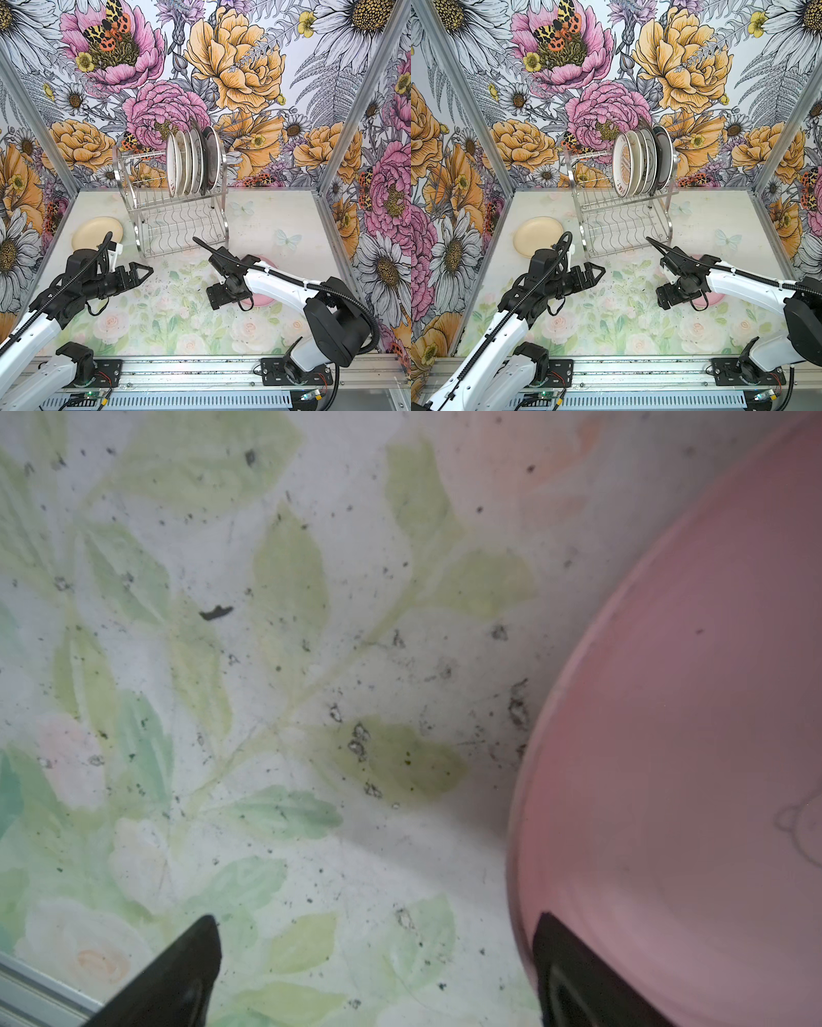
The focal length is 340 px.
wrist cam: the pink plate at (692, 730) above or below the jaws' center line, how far Up: 4.7 centimetres
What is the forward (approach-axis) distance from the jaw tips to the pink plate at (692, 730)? Around 2.1 centimetres
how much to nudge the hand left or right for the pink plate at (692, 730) Right: 8.6 centimetres
